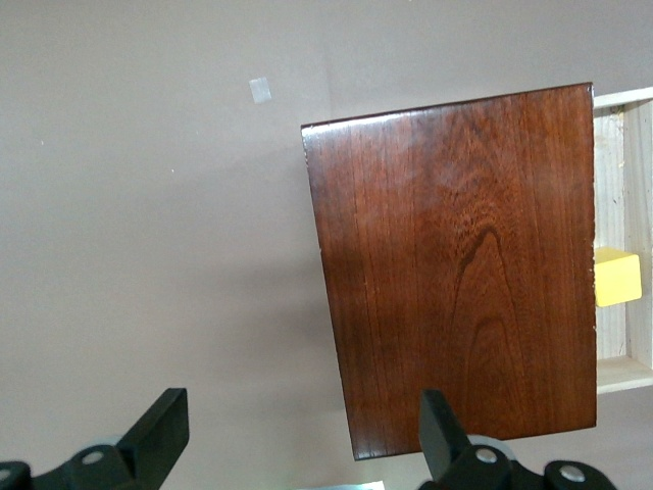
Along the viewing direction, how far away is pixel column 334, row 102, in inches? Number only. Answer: 21.2
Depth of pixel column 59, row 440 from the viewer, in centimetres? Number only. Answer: 64.3
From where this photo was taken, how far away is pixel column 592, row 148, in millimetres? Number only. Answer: 352
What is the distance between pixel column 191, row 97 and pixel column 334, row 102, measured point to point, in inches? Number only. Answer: 7.7
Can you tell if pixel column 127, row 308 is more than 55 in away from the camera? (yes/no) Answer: No
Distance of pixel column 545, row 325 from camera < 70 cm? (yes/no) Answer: Yes
